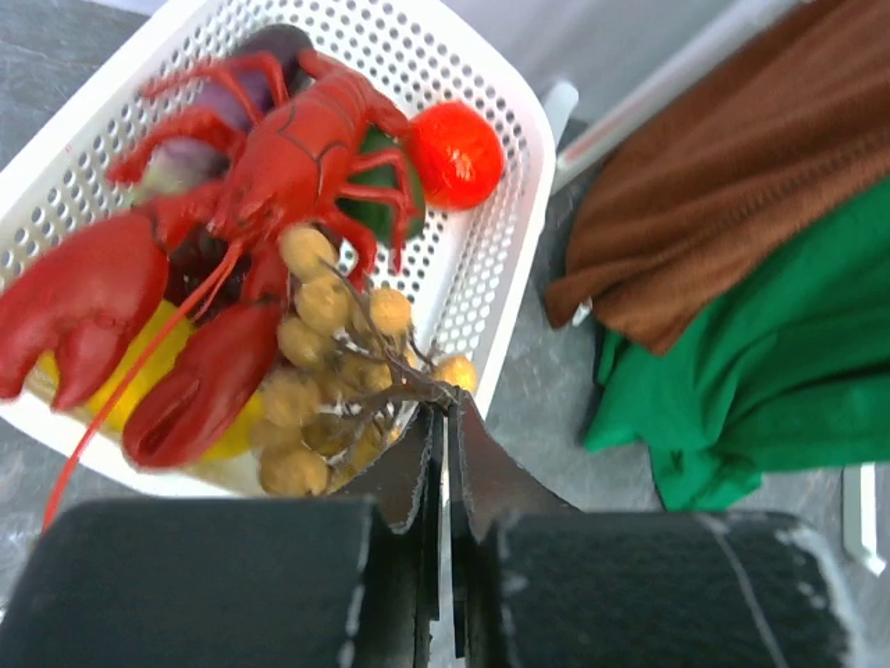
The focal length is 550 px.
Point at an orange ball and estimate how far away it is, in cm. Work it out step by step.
Pixel: (455, 152)
Opposite edges: (437, 105), (476, 205)
Size in the image = sqrt((476 - 437)^2 + (205 - 105)^2) = 107 px
Real size: about 7.7 cm
Distance from the camera = focal length * real size / size in the image = 550 * 7.7 / 107 = 39.6 cm
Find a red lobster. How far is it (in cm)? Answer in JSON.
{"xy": [88, 295], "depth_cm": 17.8}
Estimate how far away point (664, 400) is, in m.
0.460
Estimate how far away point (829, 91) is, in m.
0.289
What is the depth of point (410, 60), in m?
0.406
